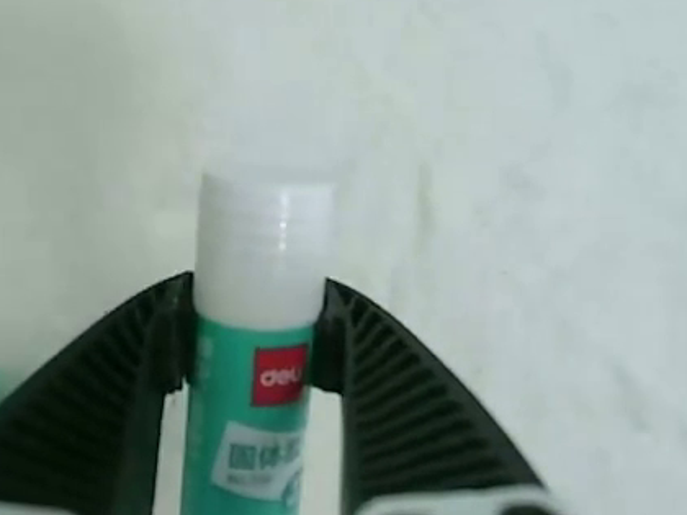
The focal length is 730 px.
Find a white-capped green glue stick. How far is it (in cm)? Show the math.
Position in the image: (265, 221)
Opposite edges: (193, 371), (307, 378)
Size in the image = sqrt((307 - 193)^2 + (378 - 371)^2) = 114 px
True size: about 2.0 cm
Distance = focal length * true size / size in the image = 730 * 2.0 / 114 = 12.8 cm
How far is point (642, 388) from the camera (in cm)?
20.2
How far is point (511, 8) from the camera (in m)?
0.18
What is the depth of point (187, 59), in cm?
18.6
